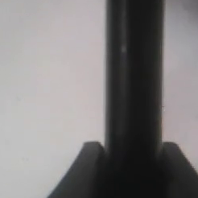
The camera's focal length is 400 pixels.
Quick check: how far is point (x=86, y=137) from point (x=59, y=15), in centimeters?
4.6 centimeters

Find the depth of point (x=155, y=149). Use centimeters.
10.2 centimeters

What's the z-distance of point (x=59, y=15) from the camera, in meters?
0.124 meters

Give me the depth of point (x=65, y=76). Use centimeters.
13.5 centimeters

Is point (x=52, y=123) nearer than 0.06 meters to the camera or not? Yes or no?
no

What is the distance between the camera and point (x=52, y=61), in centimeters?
13.2 centimeters

